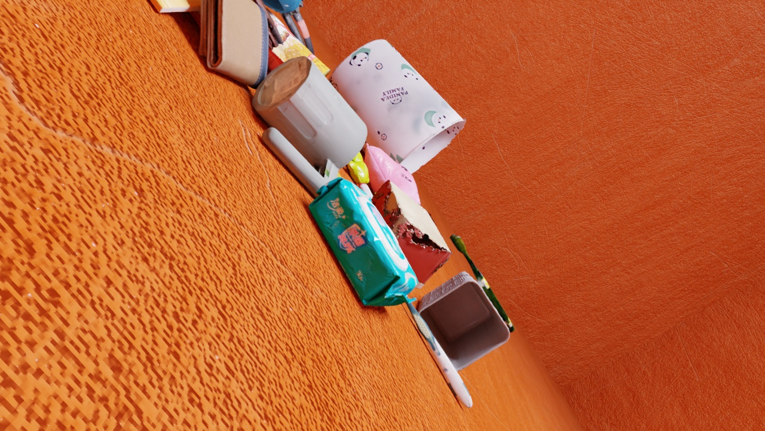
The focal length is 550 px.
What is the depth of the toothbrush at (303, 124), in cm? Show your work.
Opposite edges: (269, 73), (352, 157)
Real size parallel to the image plane ≈ 14.6 cm
Size in pixels = √((352 − 269)² + (157 − 73)²) = 118 px
Distance = focal length × real size / size in pixels = 550 × 14.6 / 118 = 68.1 cm
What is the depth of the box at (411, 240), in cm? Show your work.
Opposite edges: (386, 181), (434, 273)
Real size parallel to the image plane ≈ 13.5 cm
Size in pixels = √((434 − 386)² + (273 − 181)²) = 104 px
Distance = focal length × real size / size in pixels = 550 × 13.5 / 104 = 71.4 cm
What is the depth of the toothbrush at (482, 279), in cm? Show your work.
Opposite edges: (453, 234), (514, 330)
Real size parallel to the image plane ≈ 15.4 cm
Size in pixels = √((514 − 453)² + (330 − 234)²) = 114 px
Distance = focal length × real size / size in pixels = 550 × 15.4 / 114 = 74.3 cm
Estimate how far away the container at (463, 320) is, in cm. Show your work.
Opposite edges: (440, 285), (486, 354)
Real size parallel to the image plane ≈ 10.9 cm
Size in pixels = √((486 − 440)² + (354 − 285)²) = 83 px
Distance = focal length × real size / size in pixels = 550 × 10.9 / 83 = 72.2 cm
